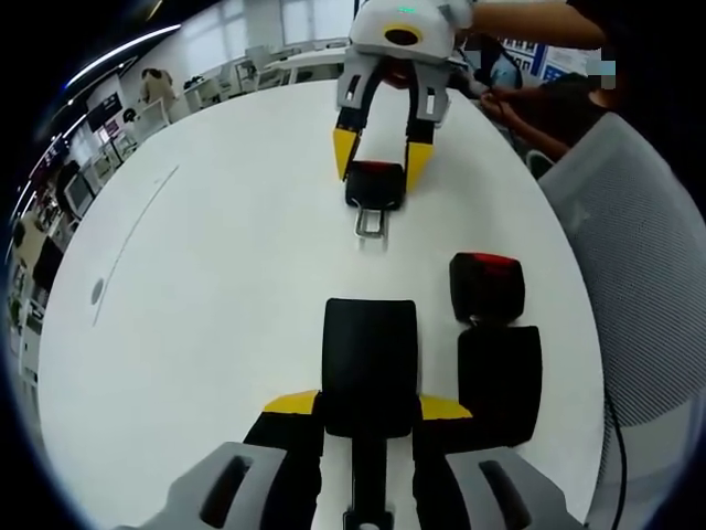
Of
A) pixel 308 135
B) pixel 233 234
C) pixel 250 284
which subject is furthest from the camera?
pixel 308 135

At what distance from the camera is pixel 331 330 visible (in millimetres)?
118

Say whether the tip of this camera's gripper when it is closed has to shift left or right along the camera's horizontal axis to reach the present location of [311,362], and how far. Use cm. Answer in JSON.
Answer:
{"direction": "left", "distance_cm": 3.5}

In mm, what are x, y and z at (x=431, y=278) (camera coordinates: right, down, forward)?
(51, -3, 168)

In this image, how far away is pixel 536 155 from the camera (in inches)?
18.73

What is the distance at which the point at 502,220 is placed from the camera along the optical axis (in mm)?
200

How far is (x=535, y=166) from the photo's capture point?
47.5 centimetres

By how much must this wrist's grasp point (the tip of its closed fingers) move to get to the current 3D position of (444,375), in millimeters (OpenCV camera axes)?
(49, 1, 20)

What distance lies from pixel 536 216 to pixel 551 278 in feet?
0.27

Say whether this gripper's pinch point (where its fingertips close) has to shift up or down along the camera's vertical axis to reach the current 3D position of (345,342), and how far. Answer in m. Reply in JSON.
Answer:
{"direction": "up", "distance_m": 0.029}

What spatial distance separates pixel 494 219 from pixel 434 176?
0.08 meters

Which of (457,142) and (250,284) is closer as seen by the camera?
(250,284)

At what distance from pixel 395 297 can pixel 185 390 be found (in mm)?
171

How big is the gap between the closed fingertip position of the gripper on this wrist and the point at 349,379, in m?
0.02

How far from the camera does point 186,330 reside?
0.14 metres

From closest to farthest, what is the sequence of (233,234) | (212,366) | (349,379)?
(349,379) → (212,366) → (233,234)

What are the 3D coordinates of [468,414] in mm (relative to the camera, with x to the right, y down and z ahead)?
(43, 53, 77)

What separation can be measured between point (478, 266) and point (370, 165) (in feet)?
0.43

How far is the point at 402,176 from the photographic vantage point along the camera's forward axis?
19.2cm

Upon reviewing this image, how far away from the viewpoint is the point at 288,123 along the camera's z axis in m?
0.29

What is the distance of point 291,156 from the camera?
24.1cm

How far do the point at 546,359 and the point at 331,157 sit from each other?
29.1cm

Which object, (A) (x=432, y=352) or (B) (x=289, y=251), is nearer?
(A) (x=432, y=352)

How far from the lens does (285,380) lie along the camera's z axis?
0.13m

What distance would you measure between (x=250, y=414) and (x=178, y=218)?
225 mm

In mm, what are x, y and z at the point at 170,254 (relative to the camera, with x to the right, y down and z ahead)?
(-193, -29, 177)
